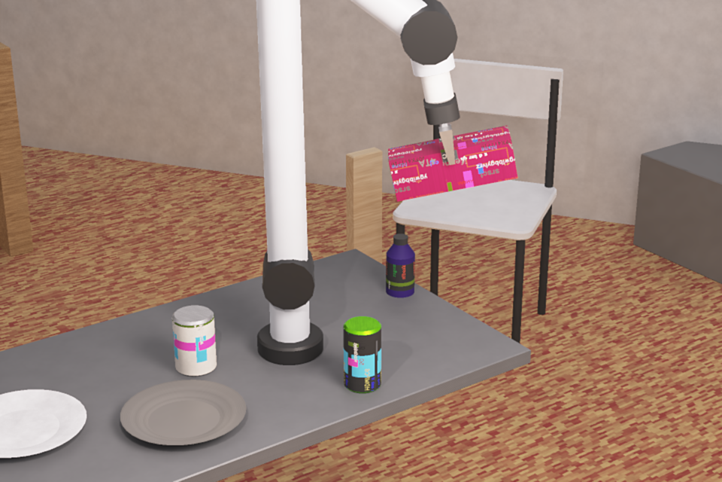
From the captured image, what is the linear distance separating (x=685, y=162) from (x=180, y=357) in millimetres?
2826

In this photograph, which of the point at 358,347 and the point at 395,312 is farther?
the point at 395,312

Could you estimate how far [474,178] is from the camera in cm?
224.9

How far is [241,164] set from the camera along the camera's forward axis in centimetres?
557.8

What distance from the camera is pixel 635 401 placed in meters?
3.836

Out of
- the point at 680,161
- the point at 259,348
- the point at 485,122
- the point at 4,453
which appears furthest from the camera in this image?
the point at 485,122

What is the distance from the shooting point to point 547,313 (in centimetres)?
436.6

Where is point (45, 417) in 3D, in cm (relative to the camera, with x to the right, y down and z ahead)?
(-53.4, 29.8, 218.2)

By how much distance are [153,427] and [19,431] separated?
220 mm

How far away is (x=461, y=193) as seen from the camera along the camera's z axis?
4.132m

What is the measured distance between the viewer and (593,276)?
4.638m

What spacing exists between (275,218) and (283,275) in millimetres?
104

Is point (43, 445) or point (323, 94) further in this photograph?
point (323, 94)

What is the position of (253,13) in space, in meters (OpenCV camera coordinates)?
(-0.442, -0.931, 5.283)

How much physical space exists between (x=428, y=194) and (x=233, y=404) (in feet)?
1.627

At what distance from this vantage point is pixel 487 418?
3.754 meters

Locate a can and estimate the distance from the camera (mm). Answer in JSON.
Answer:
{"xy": [194, 340], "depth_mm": 2282}

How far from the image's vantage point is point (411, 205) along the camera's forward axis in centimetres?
404.0
